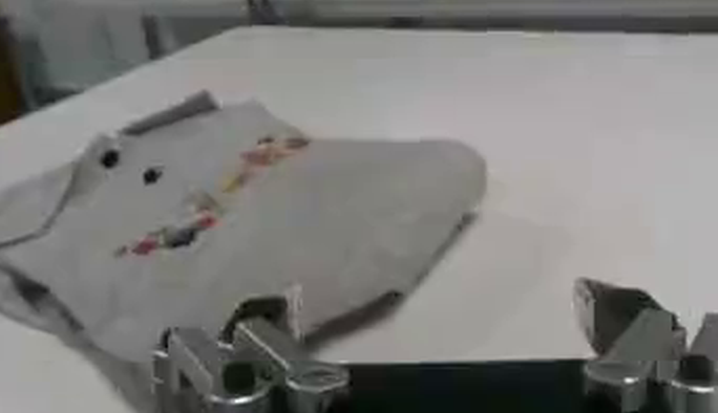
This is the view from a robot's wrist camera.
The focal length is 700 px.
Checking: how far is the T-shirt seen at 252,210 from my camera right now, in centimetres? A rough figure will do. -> Around 42 centimetres.
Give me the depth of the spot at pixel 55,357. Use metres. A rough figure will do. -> Roughly 0.36 metres.
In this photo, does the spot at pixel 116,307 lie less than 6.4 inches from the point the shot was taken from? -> No.
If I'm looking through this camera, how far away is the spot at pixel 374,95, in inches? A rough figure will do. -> The spot at pixel 374,95 sits about 24 inches away.
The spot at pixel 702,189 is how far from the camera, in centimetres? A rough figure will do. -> 37 centimetres from the camera.
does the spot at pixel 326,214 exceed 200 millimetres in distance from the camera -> Yes.
